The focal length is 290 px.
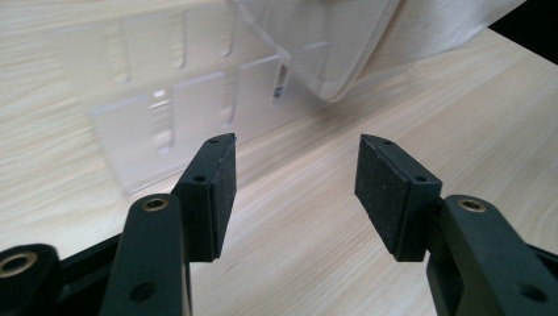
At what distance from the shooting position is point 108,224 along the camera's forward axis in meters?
0.160

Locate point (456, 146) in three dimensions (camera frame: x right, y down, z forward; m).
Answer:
(0.155, -0.010, 0.248)

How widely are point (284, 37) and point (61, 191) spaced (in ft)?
0.596

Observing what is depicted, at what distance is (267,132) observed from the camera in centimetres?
22.2

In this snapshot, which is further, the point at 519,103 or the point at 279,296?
the point at 519,103

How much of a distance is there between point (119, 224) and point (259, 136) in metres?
0.110

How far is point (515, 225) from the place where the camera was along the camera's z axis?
0.676 feet

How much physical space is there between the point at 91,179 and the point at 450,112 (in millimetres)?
307

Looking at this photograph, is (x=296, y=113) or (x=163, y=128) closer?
(x=163, y=128)

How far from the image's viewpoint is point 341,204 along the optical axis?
0.193 m

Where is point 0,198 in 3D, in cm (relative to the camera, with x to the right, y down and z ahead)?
(-15.6, 2.2, 15.9)

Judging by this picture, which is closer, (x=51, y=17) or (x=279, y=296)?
(x=279, y=296)

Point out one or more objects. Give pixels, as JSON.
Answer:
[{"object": "clear slotted rack", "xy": [198, 112]}]

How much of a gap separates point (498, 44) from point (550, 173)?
9.55 inches

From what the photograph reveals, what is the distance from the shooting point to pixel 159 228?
64mm

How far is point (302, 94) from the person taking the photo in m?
0.210

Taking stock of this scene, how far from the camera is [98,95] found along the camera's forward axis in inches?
7.06

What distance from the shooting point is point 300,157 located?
8.38 inches
